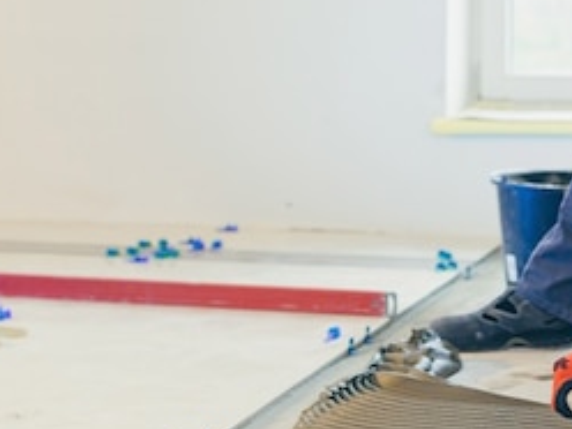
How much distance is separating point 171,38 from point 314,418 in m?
2.21

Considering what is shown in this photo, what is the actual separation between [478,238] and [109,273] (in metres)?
1.01

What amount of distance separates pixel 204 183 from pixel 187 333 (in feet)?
4.56

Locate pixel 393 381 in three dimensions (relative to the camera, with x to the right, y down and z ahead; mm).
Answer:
(158, 246, 2497)

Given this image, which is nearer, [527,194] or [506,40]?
[527,194]

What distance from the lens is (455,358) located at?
9.18 feet

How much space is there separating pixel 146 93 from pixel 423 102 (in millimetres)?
748

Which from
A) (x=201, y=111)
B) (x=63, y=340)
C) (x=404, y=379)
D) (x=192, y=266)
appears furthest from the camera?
(x=201, y=111)

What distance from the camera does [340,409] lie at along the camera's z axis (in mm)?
2397

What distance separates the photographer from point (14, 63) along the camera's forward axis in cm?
457

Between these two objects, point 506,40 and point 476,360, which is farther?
point 506,40

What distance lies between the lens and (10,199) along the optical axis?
182 inches

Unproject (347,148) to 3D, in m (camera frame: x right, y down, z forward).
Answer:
(0.16, -0.17, 4.33)

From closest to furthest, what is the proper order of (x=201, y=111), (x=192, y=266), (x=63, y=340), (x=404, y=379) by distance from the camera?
(x=404, y=379) < (x=63, y=340) < (x=192, y=266) < (x=201, y=111)

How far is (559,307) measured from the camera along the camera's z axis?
2.70 meters

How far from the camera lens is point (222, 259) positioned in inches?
153

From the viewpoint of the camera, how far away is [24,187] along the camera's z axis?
4.60m

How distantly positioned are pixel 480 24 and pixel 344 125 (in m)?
0.48

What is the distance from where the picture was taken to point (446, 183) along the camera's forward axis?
13.9 feet

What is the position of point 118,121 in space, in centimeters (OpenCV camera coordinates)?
(-44, -25, 450)

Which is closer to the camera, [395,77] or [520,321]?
[520,321]

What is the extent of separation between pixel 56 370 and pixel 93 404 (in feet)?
0.89

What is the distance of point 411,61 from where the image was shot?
4.25 m
